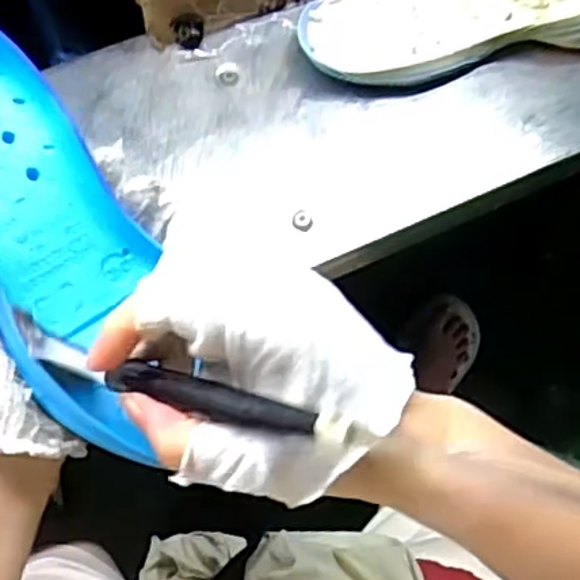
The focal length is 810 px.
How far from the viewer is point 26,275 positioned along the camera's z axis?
0.352 meters

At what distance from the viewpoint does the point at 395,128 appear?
643mm

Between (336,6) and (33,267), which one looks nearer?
(33,267)

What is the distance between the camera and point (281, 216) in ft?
1.988

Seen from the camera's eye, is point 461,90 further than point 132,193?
Yes

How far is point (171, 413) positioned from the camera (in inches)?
11.49

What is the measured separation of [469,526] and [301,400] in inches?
3.49

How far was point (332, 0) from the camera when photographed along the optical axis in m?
0.649

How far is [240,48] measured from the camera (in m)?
0.657

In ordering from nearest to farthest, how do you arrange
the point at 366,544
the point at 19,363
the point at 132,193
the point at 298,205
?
1. the point at 19,363
2. the point at 132,193
3. the point at 366,544
4. the point at 298,205

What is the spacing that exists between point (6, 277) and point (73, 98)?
0.319m

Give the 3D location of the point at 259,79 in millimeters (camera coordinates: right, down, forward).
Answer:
(-25, -168, 648)

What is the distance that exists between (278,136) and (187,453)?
1.277 feet

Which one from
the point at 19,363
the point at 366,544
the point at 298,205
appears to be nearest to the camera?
the point at 19,363

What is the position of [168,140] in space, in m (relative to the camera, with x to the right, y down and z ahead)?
(-0.093, -0.115, 0.623)

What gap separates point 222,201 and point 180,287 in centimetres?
32.2

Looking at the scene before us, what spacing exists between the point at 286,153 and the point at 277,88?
0.193ft

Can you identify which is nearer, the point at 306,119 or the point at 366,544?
the point at 366,544

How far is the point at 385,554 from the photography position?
0.490 m

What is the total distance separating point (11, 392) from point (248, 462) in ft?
0.390

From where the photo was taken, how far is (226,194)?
0.608 metres

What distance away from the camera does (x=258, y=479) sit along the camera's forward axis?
0.924ft

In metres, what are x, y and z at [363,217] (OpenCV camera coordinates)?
(0.056, -0.055, 0.612)
